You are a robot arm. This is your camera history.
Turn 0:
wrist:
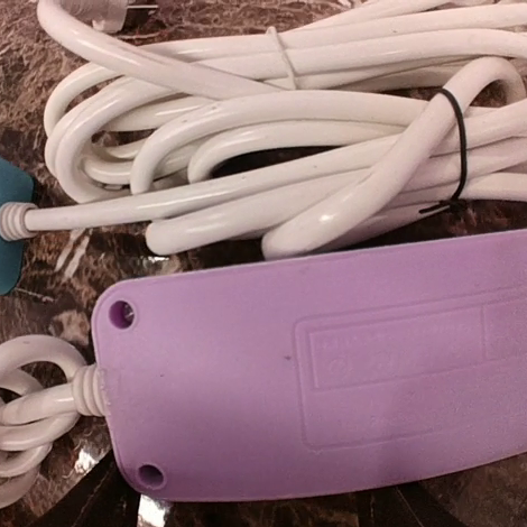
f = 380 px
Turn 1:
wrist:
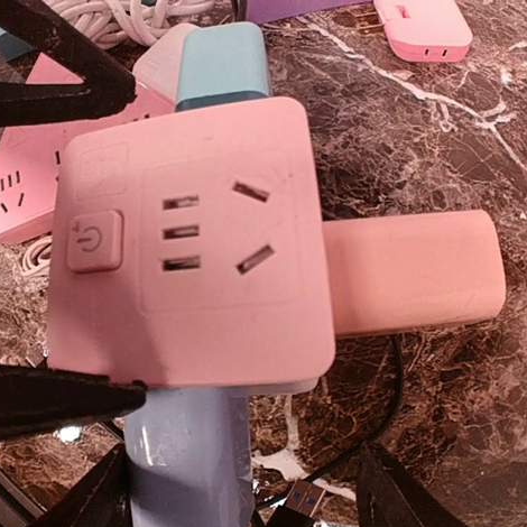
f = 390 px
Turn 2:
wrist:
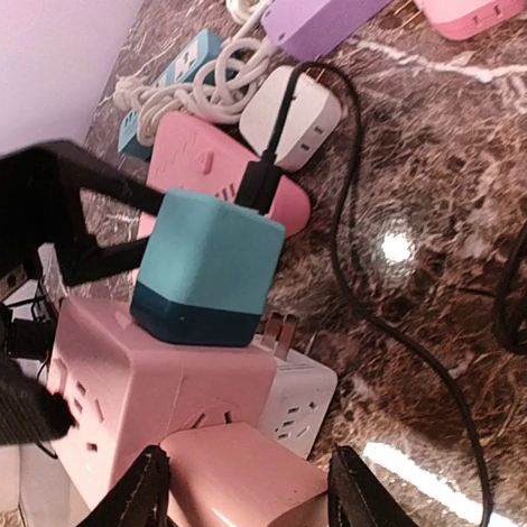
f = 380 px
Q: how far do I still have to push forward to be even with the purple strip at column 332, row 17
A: 17.9cm
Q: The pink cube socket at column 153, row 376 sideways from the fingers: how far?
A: 2.5cm to the left
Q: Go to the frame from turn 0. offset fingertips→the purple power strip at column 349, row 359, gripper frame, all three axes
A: 1.9cm to the right / 4.2cm up / 0.6cm back
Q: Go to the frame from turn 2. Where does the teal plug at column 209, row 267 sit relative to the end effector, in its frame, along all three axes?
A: 1.2cm to the left / 4.0cm up / 3.7cm forward
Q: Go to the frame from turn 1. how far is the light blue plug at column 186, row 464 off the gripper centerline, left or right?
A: 1.4cm to the left
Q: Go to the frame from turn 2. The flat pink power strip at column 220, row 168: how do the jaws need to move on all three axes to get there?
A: 1.8cm to the left / 4.6cm up / 16.0cm forward
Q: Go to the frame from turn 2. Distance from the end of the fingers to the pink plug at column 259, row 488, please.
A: 0.9cm
